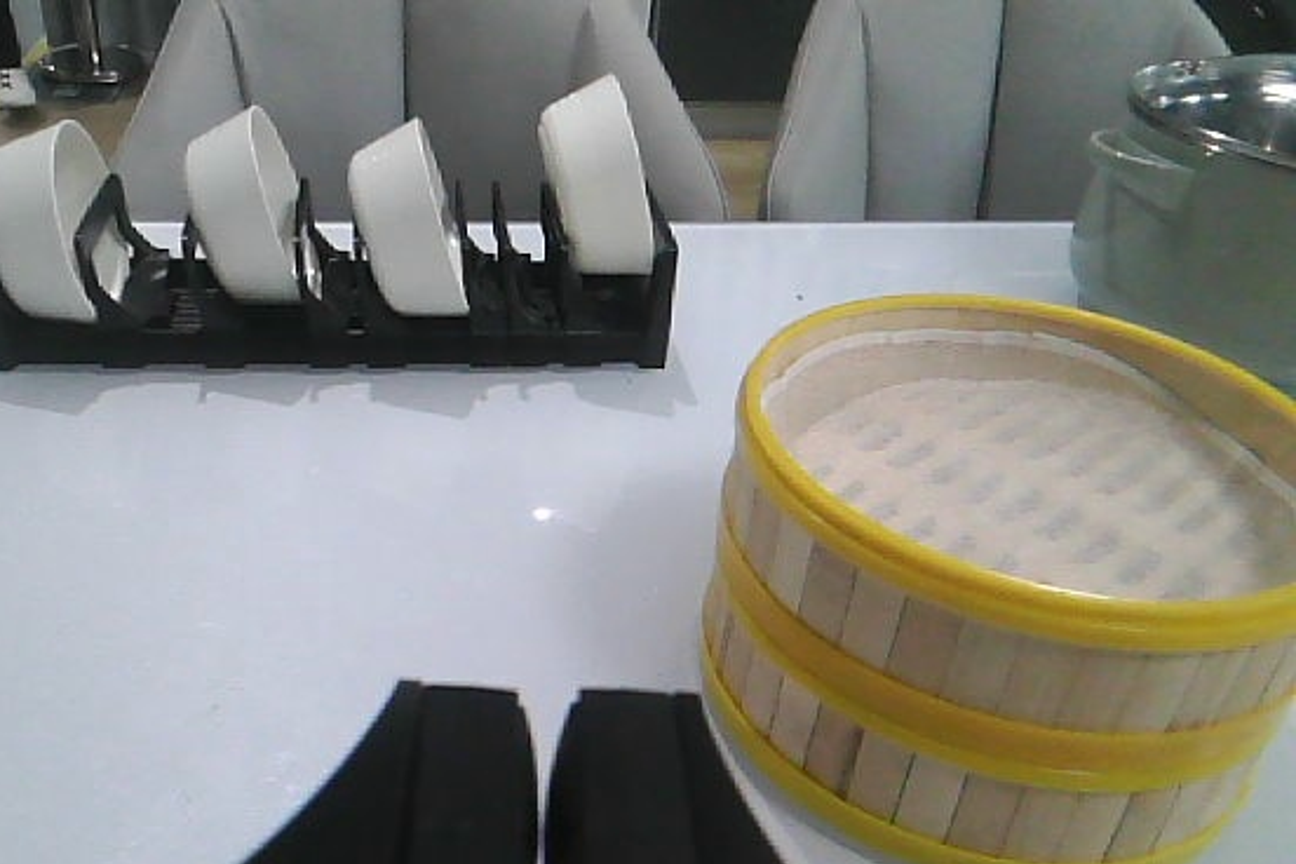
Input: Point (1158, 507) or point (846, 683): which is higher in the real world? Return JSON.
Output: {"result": "point (1158, 507)"}
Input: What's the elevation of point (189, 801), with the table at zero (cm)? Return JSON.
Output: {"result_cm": 0.0}
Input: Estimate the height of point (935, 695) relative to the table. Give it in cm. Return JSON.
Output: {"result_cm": 8.0}
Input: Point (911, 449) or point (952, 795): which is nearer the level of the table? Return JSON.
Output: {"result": "point (952, 795)"}
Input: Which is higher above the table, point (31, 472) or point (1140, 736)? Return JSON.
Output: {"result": "point (1140, 736)"}
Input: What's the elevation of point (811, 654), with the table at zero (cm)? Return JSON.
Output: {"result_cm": 6.9}
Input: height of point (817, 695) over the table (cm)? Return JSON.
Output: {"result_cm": 5.4}
